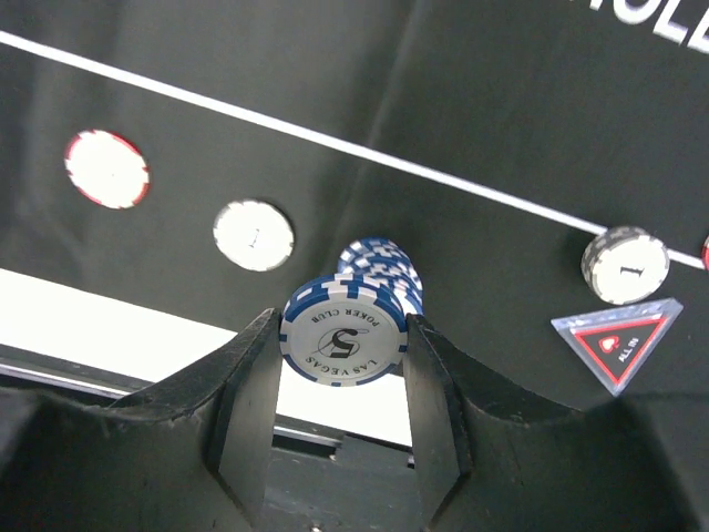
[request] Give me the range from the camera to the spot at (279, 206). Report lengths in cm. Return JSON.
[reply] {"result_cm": 23.6}
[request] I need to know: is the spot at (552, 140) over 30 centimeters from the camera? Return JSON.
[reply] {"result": false}
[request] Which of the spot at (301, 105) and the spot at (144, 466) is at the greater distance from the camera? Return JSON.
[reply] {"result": "spot at (301, 105)"}
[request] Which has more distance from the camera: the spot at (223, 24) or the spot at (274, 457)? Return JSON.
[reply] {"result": "spot at (274, 457)"}
